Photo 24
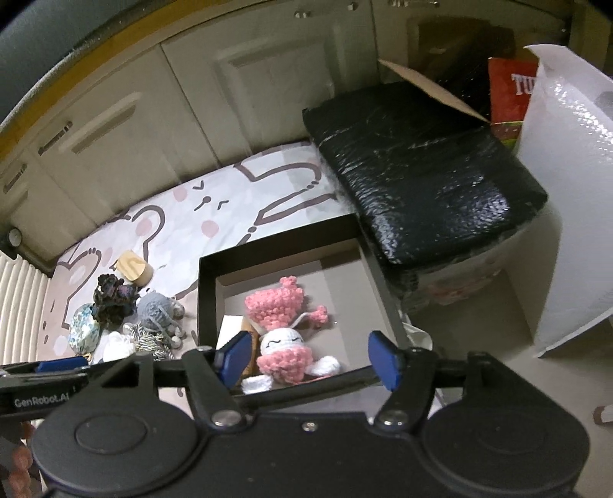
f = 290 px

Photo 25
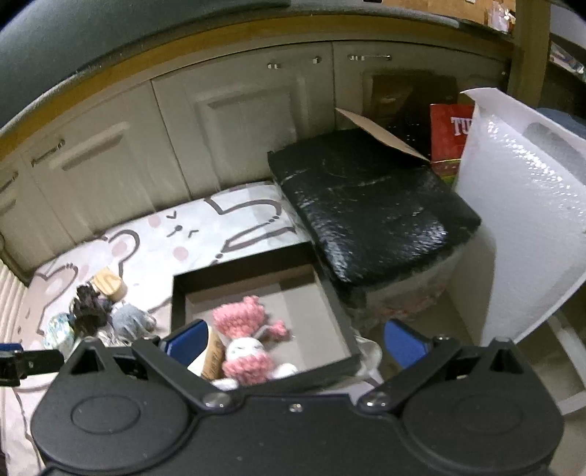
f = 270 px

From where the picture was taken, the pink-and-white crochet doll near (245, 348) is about 28.1 centimeters away.
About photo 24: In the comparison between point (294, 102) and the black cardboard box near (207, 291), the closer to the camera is the black cardboard box near (207, 291).
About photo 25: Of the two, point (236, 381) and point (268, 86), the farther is point (268, 86).
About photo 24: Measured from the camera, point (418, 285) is 31.9 centimeters away.
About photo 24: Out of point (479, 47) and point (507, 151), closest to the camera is point (507, 151).
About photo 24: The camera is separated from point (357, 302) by 33.5 centimeters.
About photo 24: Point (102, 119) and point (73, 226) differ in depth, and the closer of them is point (102, 119).
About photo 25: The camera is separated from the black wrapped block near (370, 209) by 37.6 centimeters.
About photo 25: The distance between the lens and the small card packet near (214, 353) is 28.7 centimeters.
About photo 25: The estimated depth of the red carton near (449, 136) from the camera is 40.9 centimeters.
